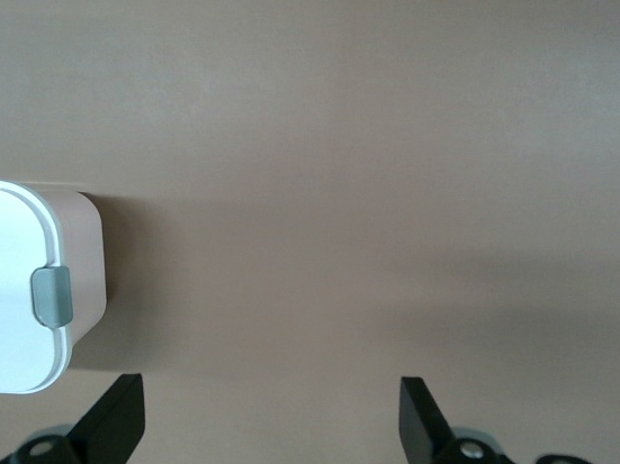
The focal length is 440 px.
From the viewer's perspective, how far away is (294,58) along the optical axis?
0.54m

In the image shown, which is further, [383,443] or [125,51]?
[383,443]

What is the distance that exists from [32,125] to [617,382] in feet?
2.81

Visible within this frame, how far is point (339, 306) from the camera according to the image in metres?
0.59

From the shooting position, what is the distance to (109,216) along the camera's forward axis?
0.58 meters

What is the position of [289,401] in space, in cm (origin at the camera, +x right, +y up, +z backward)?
(-2.9, -24.2, -61.9)

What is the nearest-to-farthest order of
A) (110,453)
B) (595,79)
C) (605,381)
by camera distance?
1. (110,453)
2. (595,79)
3. (605,381)

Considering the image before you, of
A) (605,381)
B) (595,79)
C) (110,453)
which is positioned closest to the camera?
(110,453)

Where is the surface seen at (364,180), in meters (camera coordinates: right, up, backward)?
(0.069, 0.066, -0.558)

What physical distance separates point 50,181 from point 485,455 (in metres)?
0.63

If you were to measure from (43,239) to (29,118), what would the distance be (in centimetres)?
22.7

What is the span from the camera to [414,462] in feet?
0.45

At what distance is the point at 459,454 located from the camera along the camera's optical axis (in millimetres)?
105

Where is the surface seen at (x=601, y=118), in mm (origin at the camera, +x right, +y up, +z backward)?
(356, 139, -529)

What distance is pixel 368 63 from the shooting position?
0.53 m

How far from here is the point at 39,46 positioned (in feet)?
1.80

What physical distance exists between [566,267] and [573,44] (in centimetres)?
27.6

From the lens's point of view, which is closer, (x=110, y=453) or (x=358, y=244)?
(x=110, y=453)

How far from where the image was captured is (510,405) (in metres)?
0.60

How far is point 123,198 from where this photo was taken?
0.58 meters

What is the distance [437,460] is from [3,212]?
0.48 meters

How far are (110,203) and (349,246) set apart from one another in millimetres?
325

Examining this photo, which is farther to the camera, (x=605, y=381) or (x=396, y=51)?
(x=605, y=381)
